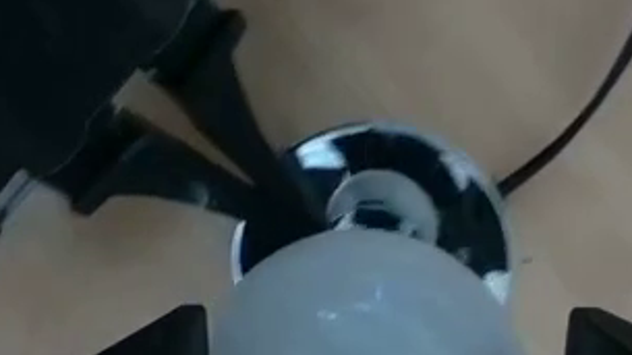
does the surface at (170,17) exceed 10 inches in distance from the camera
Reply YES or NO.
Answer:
NO.
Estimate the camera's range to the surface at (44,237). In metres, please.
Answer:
0.260 metres.
